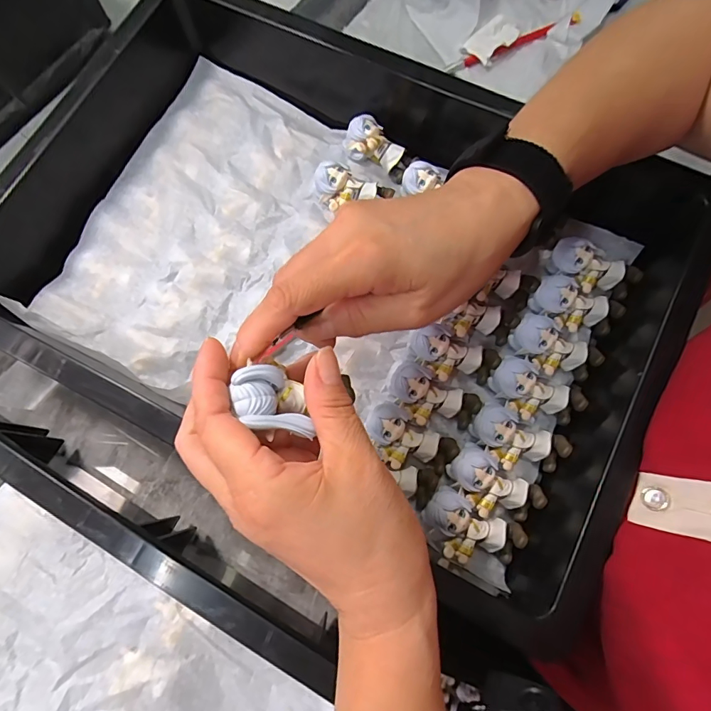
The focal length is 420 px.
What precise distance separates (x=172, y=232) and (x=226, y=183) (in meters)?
0.061

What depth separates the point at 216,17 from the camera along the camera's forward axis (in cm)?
35.1

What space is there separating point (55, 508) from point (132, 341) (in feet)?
0.427

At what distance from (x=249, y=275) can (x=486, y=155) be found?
0.656ft

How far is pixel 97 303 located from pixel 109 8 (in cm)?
33.7

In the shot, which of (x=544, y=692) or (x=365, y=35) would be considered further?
(x=365, y=35)

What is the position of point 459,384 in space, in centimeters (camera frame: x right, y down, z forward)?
(7.7, 2.1, 31.3)

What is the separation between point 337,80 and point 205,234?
0.176 meters

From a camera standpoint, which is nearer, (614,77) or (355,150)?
(614,77)

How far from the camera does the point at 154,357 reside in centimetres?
31.4

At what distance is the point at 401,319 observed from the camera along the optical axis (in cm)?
20.1

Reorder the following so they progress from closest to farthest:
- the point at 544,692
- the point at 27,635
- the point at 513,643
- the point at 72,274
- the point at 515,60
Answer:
the point at 544,692
the point at 513,643
the point at 27,635
the point at 72,274
the point at 515,60

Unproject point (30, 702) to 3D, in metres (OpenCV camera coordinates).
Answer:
(-0.198, 0.211, 0.248)

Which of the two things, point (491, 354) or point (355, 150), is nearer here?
point (491, 354)

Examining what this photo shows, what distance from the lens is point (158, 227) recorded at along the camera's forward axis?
1.119 ft

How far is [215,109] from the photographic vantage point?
14.50 inches

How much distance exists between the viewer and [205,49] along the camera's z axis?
1.215ft

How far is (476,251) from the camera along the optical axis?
19.5cm

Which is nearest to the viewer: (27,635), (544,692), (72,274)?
(544,692)

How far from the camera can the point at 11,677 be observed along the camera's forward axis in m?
0.254

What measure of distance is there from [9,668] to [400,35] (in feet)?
1.961

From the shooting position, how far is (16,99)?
1.279ft

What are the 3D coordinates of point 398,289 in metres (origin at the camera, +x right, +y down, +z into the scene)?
(0.019, -0.029, 0.191)
